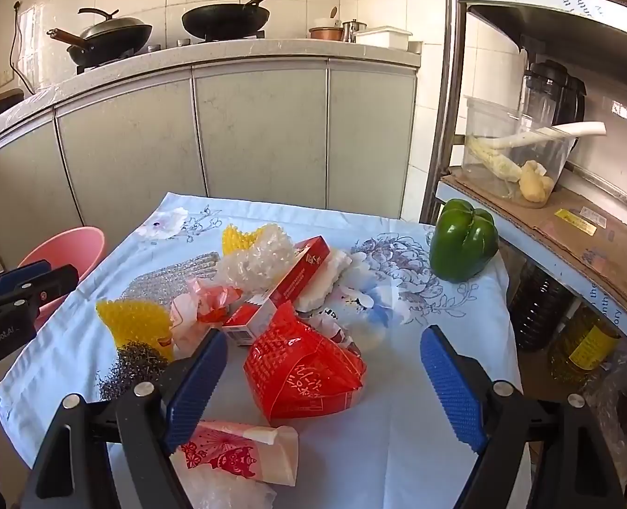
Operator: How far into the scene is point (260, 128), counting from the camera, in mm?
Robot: 746 millimetres
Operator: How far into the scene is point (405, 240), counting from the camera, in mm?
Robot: 359 millimetres
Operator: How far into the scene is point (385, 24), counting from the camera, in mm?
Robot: 877 millimetres
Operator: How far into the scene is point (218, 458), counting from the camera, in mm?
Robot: 140 millimetres
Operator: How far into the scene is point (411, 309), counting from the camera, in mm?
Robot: 274 millimetres
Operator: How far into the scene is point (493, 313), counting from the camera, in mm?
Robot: 255 millimetres
